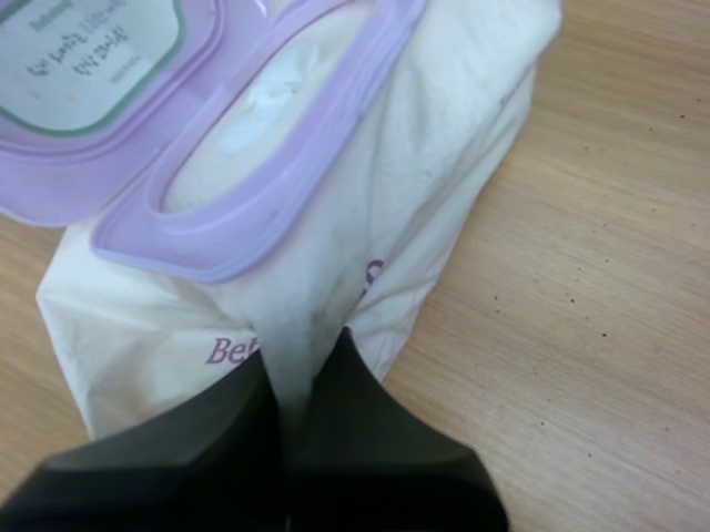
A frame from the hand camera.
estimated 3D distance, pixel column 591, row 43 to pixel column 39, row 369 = 0.284 metres
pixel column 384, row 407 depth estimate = 0.078 metres
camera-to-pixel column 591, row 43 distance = 0.208 metres
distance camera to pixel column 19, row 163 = 0.109 metres
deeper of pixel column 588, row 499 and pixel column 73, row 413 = pixel column 73, row 413
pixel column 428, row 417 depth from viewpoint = 0.149 metres
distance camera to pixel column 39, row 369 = 0.166 metres
